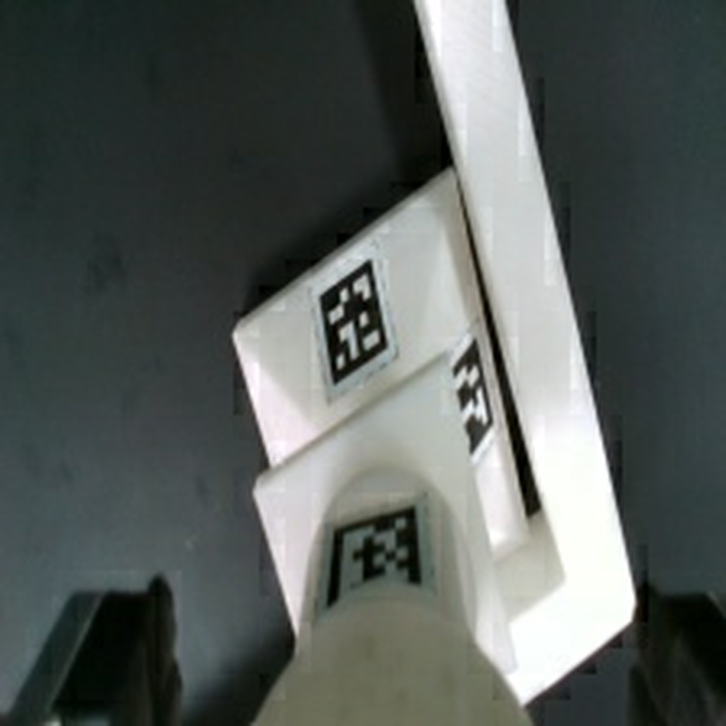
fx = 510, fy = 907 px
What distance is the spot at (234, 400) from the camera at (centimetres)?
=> Somewhere near 20.0 centimetres.
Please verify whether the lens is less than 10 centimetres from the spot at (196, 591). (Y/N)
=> N.
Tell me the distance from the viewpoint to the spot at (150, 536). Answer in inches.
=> It's roughly 8.3 inches from the lens.
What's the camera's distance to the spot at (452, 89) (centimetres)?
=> It's 14.8 centimetres away.
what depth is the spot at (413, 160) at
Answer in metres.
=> Approximately 0.182 metres.
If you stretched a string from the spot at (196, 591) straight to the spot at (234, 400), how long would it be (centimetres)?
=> Estimated: 5.3 centimetres.
